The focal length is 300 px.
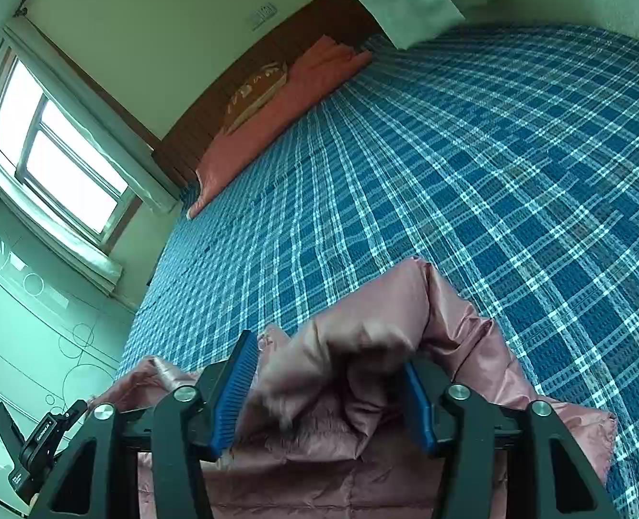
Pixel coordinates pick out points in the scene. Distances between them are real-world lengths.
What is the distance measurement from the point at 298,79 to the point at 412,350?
44.20 inches

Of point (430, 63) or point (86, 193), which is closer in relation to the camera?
point (430, 63)

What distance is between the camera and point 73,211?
1.761 metres

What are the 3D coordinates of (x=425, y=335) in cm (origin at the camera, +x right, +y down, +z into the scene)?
(4.0, 2.8, 10.2)

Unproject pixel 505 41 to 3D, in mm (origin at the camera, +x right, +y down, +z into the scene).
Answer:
(340, -403, 344)

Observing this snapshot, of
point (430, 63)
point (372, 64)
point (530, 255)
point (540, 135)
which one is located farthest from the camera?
point (372, 64)

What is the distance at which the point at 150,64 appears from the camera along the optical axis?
1.163 metres

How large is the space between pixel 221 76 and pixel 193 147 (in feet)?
1.383

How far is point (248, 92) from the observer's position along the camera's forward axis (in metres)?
1.018

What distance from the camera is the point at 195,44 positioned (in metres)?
1.144

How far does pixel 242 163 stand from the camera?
1.047 m

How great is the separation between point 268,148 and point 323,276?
818 mm

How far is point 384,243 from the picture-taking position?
0.276 m

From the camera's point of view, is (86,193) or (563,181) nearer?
(563,181)

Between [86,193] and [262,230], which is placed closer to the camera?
[262,230]

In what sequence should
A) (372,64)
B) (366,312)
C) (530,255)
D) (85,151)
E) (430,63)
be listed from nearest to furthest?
(366,312) < (530,255) < (430,63) < (372,64) < (85,151)

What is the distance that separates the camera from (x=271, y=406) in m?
0.108

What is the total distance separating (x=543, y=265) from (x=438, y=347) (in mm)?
118

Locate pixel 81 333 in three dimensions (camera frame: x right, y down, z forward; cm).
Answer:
(-187.7, 57.4, 168.7)

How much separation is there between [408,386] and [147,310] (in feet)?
3.106

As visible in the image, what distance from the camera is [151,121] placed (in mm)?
1384

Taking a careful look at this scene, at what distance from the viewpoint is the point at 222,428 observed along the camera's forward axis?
0.066m

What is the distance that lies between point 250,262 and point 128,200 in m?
1.837
